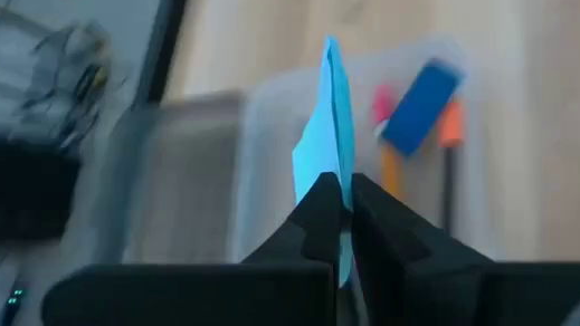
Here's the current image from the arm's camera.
Q1. How wide does the hand have to open to take the blue eraser?
Options: 2.0 cm | 3.5 cm
A1. 2.0 cm

Q2. Guess how far the blue eraser is from the lens.
Options: 9.0 cm | 18.4 cm
A2. 18.4 cm

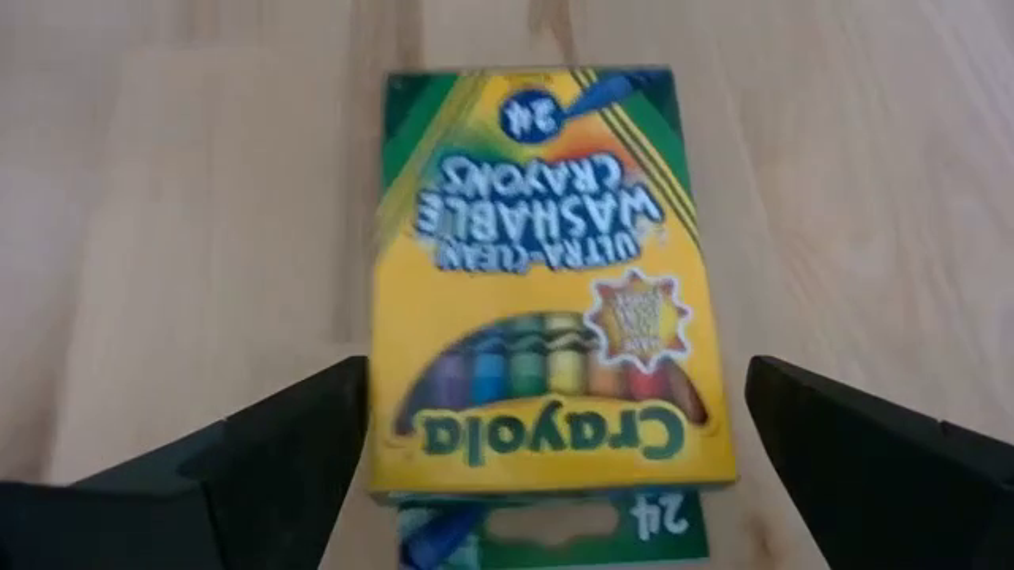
Q3. How wide does the hand have to open to take the crayon box located at column 547, row 371?
Options: 10.7 cm | 6.9 cm
A3. 6.9 cm

Q4. Guess how far the crayon box located at column 547, row 371 is from the lens.
Options: 14.4 cm | 10.2 cm | 20.4 cm
A4. 10.2 cm

